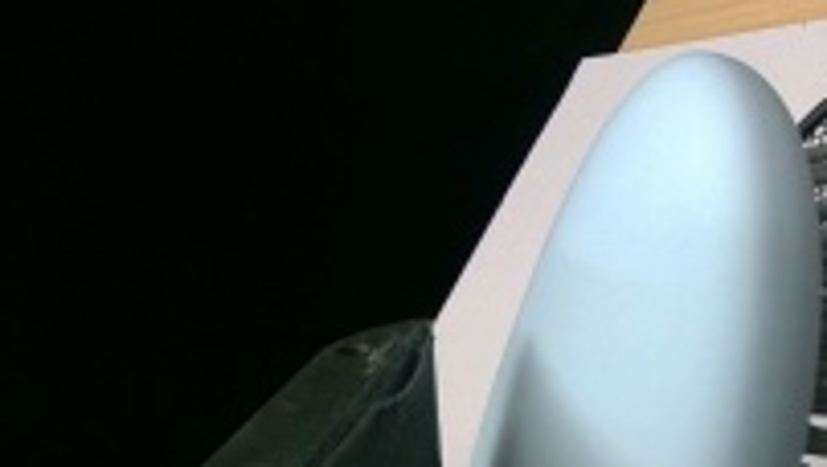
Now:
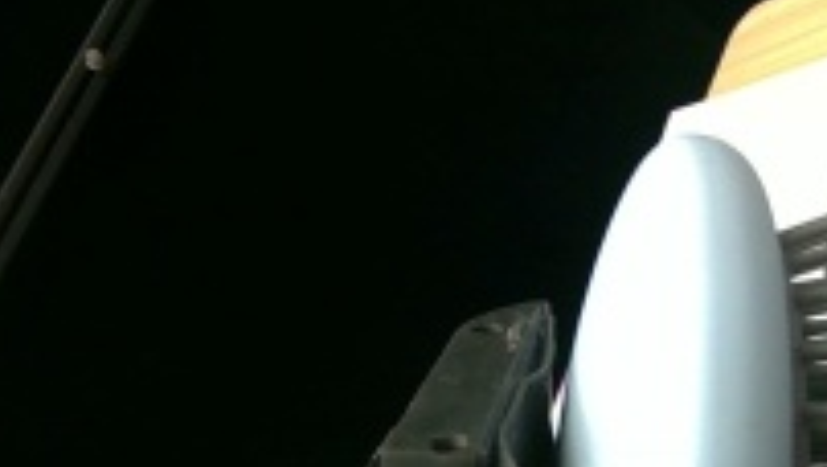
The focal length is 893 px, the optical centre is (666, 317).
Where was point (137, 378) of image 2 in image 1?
out of view
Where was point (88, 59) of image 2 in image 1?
out of view
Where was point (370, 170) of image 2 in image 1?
[242, 65]
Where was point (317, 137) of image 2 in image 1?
[187, 19]
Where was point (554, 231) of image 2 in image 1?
[433, 161]
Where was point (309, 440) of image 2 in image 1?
[139, 343]
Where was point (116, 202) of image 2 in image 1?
out of view
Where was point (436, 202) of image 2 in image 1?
[310, 111]
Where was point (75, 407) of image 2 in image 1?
out of view
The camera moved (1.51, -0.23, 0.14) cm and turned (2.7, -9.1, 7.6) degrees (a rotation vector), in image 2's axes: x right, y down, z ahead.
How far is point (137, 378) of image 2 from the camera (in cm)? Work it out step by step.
In image 1: out of view, so can't triangulate
Depth ≈ 105.9 cm
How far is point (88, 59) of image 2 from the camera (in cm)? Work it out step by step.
In image 1: out of view, so can't triangulate
Depth ≈ 100.1 cm
